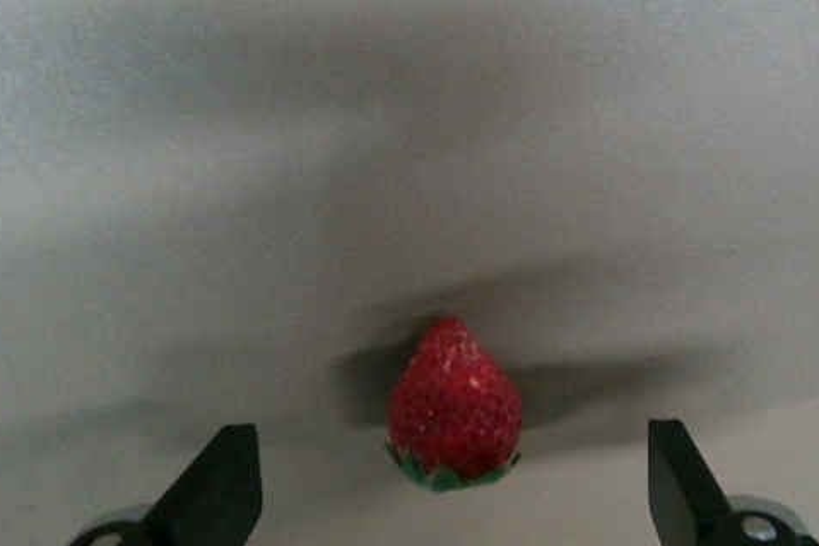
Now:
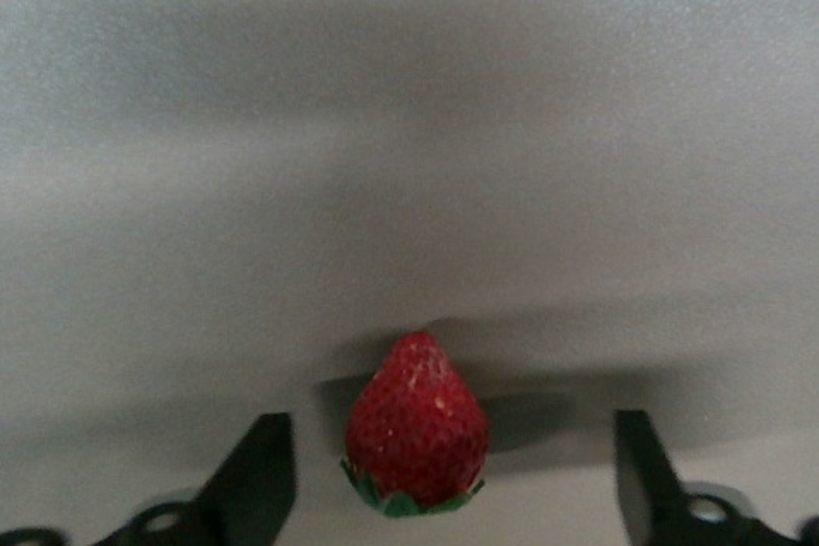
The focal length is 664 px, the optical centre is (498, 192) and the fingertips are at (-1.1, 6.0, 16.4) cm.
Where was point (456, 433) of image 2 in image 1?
[492, 410]
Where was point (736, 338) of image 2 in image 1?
[749, 303]
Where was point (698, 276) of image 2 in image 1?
[709, 247]
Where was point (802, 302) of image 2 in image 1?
[811, 265]
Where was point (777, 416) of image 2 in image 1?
[794, 376]
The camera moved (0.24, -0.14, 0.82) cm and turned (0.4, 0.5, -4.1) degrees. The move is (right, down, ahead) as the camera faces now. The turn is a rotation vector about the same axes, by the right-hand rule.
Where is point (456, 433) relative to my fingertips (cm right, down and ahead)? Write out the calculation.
Same point in image 1: (492, 410)
Lens distortion: small
With the camera's turn undone = (492, 410) rotated by (-0.4, -0.5, 4.1) degrees = (470, 414)
Parallax in y = 414 - 433 = -19 px
Pixels from centre = 414 - 192 = 222 px
Depth = (focal length * move down - pixels from centre * move ahead) / parallax = (664 * (-0.14) - 222 * 0.82) / (-19) = (-92.96 - 182.04) / (-19) = -275 / (-19) = 14.5 cm
Right of the camera = (x - centre x) * depth / focal length = (456 - 498) * 14.5 / 664 = -0.9 cm
Down from the camera = (y - centre y) * depth / focal length = (433 - 192) * 14.5 / 664 = 5.3 cm
Offset = (right, down, depth) - fingertips = (-0.9, 5.3, 14.5) - (-1.1, 6.0, 16.4) = (0.2, -0.7, -1.9) cm
Between the fingers? yes
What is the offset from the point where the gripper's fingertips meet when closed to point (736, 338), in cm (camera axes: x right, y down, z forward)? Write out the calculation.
Same point in image 1: (749, 303)
Lens distortion: small
With the camera's turn undone = (749, 303) rotated by (-0.4, -0.5, 4.1) degrees = (734, 325)
Parallax in y = 325 - 338 = -13 px
Pixels from centre = 325 - 192 = 133 px
Depth = (focal length * move down - pixels from centre * move ahead) / parallax = (664 * (-0.14) - 133 * 0.82) / (-13) = (-92.96 - 109.06) / (-13) = -202.02 / (-13) = 15.5 cm
Right of the camera = (x - centre x) * depth / focal length = (736 - 498) * 15.5 / 664 = 5.6 cm
Down from the camera = (y - centre y) * depth / focal length = (338 - 192) * 15.5 / 664 = 3.4 cm
Offset = (right, down, depth) - fingertips = (5.6, 3.4, 15.5) - (-1.1, 6.0, 16.4) = (6.7, -2.6, -0.9) cm
Between the fingers? no
